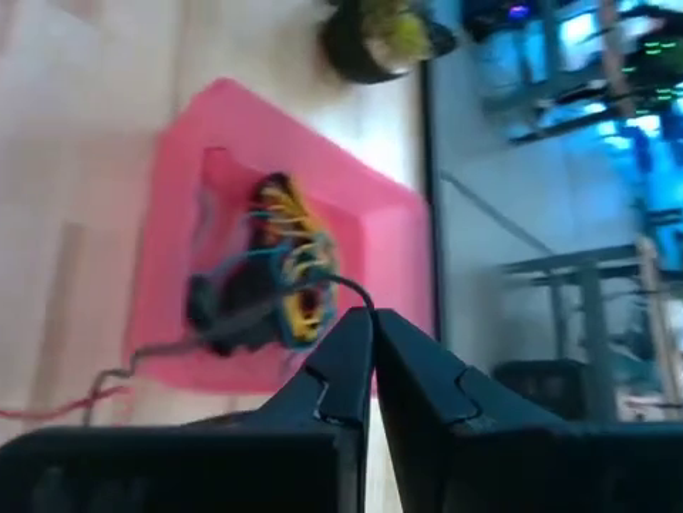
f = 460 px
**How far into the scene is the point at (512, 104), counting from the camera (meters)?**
3.421 meters.

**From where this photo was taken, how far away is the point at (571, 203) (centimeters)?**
The point at (571, 203) sits about 432.6 centimeters away.

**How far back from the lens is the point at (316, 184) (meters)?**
Depth: 0.405 meters.

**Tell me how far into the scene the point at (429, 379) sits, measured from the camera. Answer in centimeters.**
About 7.3 centimeters.

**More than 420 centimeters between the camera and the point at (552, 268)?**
no

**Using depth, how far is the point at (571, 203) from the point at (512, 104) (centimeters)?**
~140.6 centimeters

